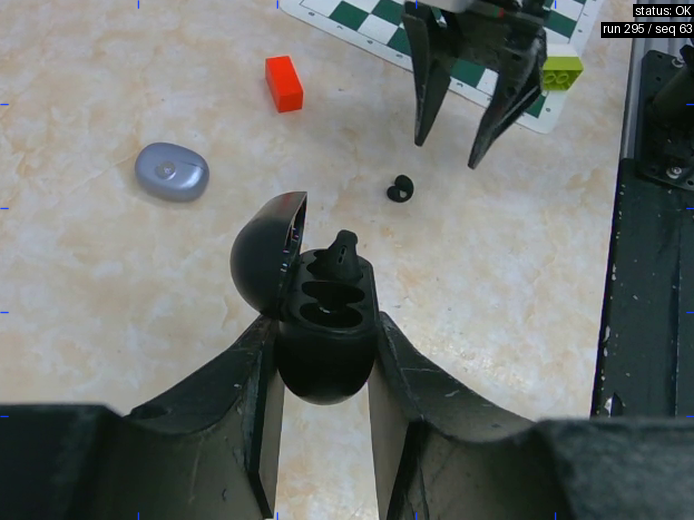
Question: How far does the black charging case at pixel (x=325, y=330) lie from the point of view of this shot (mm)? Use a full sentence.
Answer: The range from the camera to the black charging case at pixel (x=325, y=330) is 104 mm.

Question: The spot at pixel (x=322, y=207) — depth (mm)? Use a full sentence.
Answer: The spot at pixel (x=322, y=207) is at a depth of 442 mm.

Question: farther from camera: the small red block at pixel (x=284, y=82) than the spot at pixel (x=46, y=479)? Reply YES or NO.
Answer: YES

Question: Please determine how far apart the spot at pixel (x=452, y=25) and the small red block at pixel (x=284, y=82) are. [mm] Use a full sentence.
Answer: From the spot at pixel (x=452, y=25) to the small red block at pixel (x=284, y=82) it is 175 mm.

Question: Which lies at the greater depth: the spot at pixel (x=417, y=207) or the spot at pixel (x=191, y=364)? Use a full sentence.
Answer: In this photo, of the spot at pixel (x=417, y=207) and the spot at pixel (x=191, y=364), the more distant one is the spot at pixel (x=417, y=207).

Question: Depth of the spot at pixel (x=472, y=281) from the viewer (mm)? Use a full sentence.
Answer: Relative to the camera, the spot at pixel (x=472, y=281) sits at a depth of 435 mm.

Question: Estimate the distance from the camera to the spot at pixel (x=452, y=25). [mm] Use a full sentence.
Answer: The camera is separated from the spot at pixel (x=452, y=25) by 358 mm.

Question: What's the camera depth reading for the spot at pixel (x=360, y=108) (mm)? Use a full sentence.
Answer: The spot at pixel (x=360, y=108) lies at roughly 499 mm from the camera.

